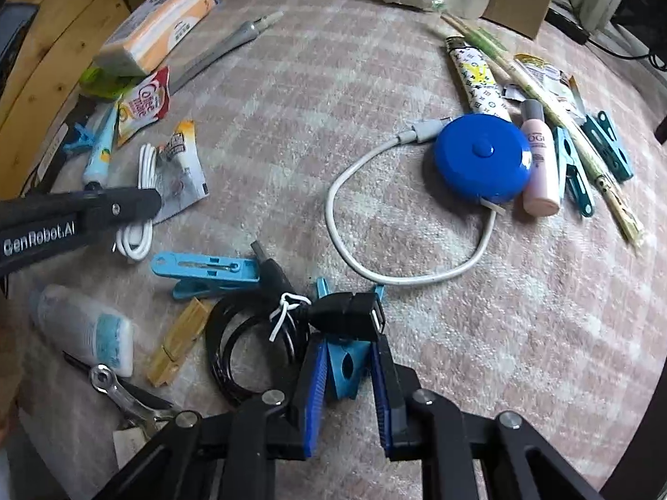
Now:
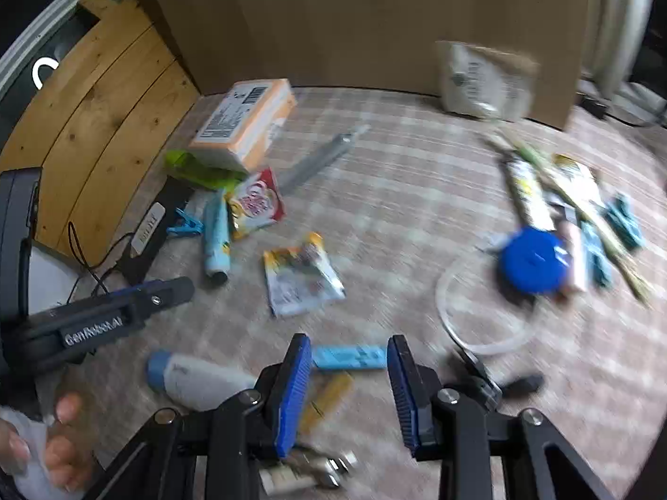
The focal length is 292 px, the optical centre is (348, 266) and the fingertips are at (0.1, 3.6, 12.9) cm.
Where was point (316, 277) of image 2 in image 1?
[178, 174]
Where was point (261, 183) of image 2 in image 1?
[155, 82]
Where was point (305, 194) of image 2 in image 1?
[196, 86]
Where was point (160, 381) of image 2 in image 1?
[36, 318]
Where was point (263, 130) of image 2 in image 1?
[167, 28]
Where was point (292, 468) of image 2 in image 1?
[143, 430]
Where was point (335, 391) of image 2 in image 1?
[187, 325]
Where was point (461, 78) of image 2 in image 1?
out of view
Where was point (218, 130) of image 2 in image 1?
[122, 33]
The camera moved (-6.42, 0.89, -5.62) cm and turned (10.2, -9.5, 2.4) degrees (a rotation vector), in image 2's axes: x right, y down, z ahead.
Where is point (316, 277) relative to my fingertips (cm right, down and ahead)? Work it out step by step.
Match in image 1: (178, 174)
Lens distortion: too large to triangulate
Estimated depth ≈ 23.2 cm
Right of the camera = (x − centre x) × depth / focal length = (316 − 348) × 23.2 / 292 = -2.5 cm
Down from the camera = (y − centre y) × depth / focal length = (277 − 266) × 23.2 / 292 = 0.9 cm
Offset = (right, down, depth) − fingertips = (-2.5, 0.9, 23.2) − (0.1, 3.6, 12.9) = (-2.6, -2.7, 10.3) cm
Between the fingers? no
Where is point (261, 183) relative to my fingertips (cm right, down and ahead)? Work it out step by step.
Match in image 1: (155, 82)
Lens distortion: too large to triangulate
Estimated depth ≈ 27.3 cm
Right of the camera ≈ -8.6 cm
Down from the camera ≈ -8.3 cm
Offset = (right, down, depth) − fingertips = (-8.6, -8.3, 27.3) − (0.1, 3.6, 12.9) = (-8.7, -11.9, 14.4) cm
Between the fingers? no
